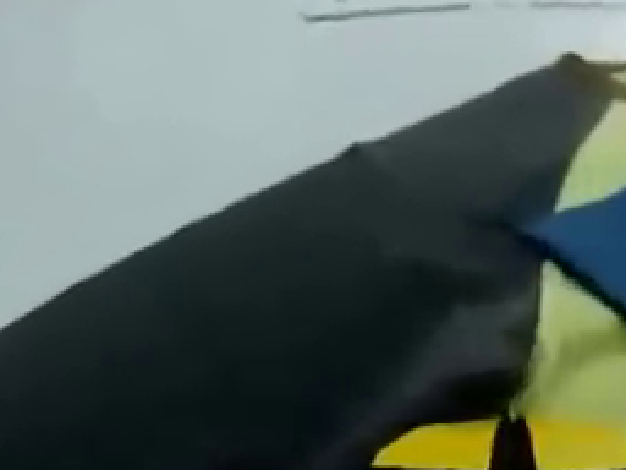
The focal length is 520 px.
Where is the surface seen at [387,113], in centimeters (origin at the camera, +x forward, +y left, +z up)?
(24.5, -3.5, 5.8)

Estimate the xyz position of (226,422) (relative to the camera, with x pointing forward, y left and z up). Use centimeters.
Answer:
(13.3, 2.6, -4.9)

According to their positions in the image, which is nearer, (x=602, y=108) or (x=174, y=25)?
(x=602, y=108)

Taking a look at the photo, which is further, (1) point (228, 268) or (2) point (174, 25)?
(2) point (174, 25)

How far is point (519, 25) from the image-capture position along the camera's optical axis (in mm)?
326

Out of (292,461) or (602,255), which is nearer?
(292,461)

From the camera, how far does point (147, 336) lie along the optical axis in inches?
6.30

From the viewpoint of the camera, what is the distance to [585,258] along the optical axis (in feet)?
0.479

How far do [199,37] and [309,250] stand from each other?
0.262 meters

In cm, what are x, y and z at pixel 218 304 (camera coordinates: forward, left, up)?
(16.6, 3.1, -2.2)

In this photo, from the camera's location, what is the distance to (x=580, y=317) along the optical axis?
0.438ft

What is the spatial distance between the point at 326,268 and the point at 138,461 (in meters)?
0.086

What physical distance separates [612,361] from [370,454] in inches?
2.74

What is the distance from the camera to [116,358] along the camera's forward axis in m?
0.155

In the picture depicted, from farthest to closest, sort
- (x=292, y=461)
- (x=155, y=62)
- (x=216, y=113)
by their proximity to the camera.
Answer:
(x=155, y=62) → (x=216, y=113) → (x=292, y=461)

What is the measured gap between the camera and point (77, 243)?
0.670 feet

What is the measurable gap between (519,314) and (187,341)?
10.0 cm

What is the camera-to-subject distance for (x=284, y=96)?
27.3 cm

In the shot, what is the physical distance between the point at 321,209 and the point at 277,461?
0.098 m

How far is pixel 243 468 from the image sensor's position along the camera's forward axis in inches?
4.82

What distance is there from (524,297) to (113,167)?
19.8cm

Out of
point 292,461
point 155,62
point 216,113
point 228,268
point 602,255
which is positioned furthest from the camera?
point 155,62

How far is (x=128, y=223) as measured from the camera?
0.208m
